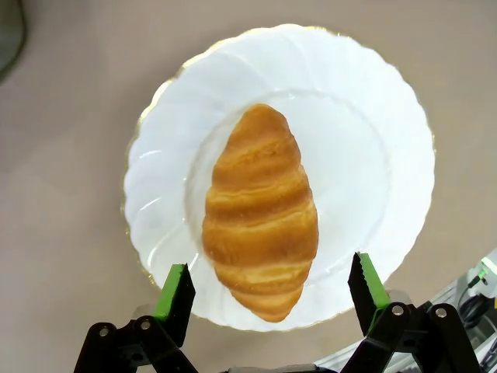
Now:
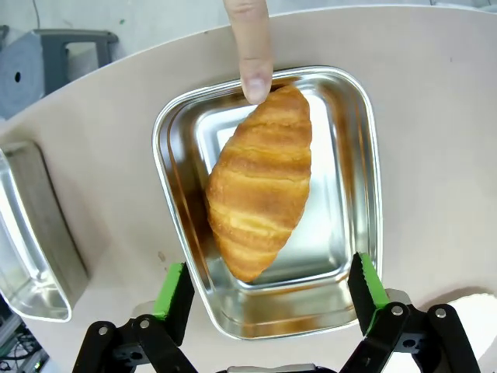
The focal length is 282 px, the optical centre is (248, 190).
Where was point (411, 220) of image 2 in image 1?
out of view
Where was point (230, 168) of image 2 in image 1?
moved
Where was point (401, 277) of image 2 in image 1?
[103, 25]
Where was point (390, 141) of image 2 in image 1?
out of view
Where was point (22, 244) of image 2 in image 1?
out of view
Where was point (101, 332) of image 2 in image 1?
on the gripper
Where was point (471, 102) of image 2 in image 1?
out of view
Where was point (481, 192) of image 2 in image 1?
out of view
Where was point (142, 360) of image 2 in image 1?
on the gripper
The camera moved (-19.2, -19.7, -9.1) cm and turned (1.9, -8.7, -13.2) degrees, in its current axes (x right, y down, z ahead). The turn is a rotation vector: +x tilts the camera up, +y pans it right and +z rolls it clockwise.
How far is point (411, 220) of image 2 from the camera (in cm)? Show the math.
Same point in image 1: out of view, so can't triangulate
Depth ~ 22.1 cm
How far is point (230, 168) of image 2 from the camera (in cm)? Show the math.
Same point in image 1: it moved, so can't triangulate
Depth ~ 17.7 cm
